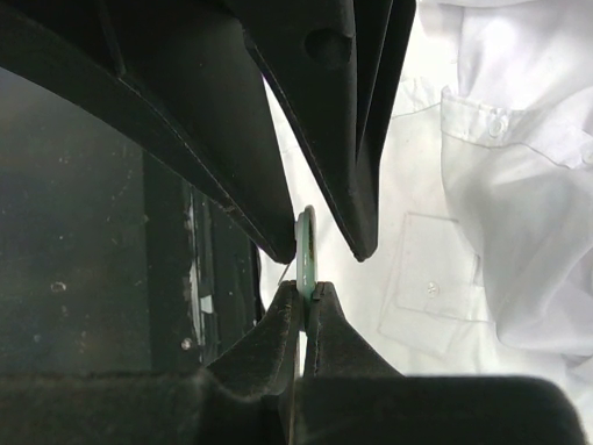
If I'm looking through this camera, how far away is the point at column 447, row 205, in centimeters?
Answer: 33.9 centimeters
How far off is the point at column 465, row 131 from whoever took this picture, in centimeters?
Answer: 31.6 centimeters
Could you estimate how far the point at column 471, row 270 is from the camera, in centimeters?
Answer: 32.1 centimeters
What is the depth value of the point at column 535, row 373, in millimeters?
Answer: 291 millimeters
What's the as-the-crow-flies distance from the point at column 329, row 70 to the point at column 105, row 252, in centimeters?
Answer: 47.6 centimeters
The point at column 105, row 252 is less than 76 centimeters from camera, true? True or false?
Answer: true
